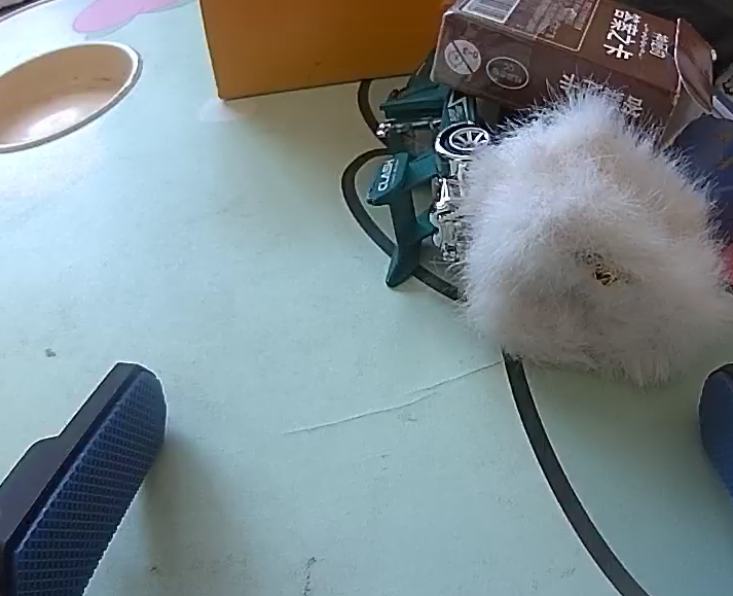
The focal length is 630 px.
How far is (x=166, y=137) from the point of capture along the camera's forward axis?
0.19m

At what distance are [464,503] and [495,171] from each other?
0.198 ft

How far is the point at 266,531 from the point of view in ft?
0.36

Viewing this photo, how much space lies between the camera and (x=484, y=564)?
0.334 feet

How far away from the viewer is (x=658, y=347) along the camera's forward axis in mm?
109

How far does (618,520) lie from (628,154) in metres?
0.07

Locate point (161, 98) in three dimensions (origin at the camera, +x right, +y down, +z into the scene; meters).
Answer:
(-0.072, -0.066, 0.202)

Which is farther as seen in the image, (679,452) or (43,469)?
(679,452)

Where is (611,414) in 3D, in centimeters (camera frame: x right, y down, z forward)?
(4.8, 2.5, 11.8)

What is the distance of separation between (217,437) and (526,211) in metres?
0.07

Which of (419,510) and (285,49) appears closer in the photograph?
(419,510)

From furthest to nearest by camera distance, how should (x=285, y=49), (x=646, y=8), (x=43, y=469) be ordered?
(x=285, y=49), (x=646, y=8), (x=43, y=469)

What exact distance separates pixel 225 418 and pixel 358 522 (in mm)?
34

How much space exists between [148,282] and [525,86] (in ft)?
0.33

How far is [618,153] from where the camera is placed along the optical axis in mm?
106

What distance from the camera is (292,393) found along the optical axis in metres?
0.13

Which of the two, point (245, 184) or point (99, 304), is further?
point (245, 184)

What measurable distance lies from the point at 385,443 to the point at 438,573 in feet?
0.09

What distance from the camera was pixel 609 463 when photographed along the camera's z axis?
111mm

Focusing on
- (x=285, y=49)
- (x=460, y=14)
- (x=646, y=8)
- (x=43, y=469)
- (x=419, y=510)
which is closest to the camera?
(x=43, y=469)

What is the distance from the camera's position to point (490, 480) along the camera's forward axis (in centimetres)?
11.2

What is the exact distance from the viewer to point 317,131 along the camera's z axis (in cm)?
18.4

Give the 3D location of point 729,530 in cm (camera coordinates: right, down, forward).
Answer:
(6.5, 4.7, 9.8)
